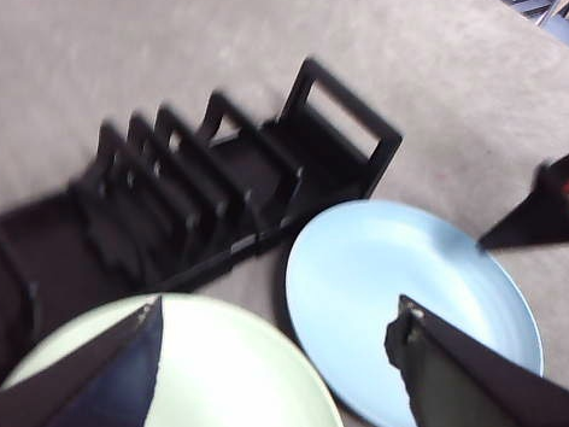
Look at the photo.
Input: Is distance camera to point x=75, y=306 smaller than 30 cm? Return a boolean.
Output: False
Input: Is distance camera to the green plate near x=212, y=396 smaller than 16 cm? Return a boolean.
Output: False
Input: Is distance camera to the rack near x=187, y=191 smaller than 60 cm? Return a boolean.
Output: True
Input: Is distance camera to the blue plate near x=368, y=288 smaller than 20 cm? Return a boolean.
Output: False
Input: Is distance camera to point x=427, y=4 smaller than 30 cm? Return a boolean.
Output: False
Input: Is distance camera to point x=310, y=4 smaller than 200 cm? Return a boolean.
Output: True
